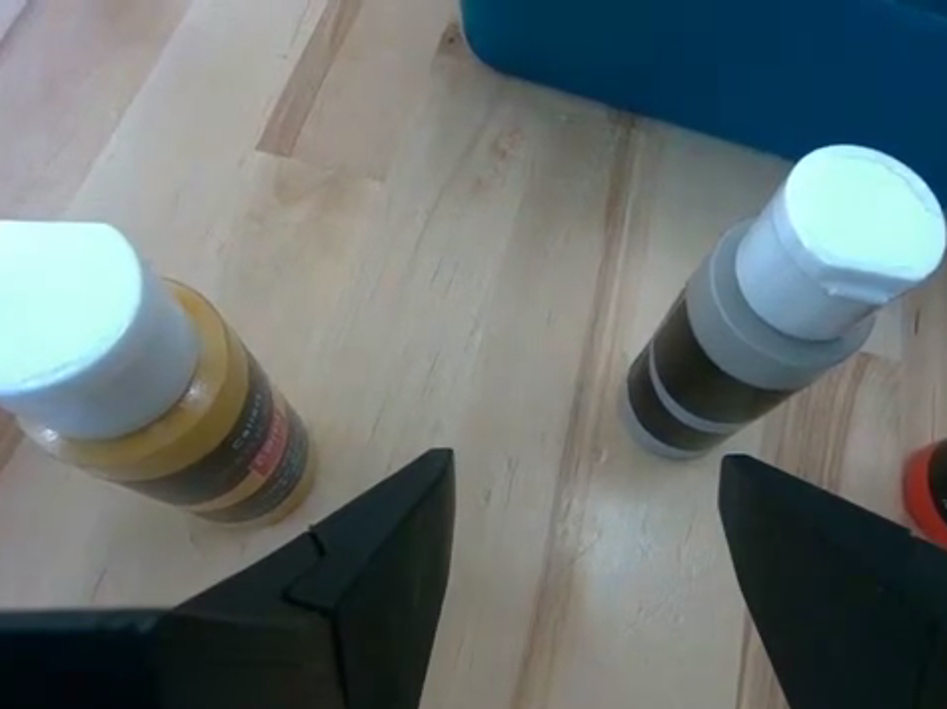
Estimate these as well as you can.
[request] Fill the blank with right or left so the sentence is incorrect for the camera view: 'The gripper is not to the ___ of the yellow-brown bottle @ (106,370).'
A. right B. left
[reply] A.
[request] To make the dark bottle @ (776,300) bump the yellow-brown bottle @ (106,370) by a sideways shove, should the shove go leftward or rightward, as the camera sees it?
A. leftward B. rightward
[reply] A.
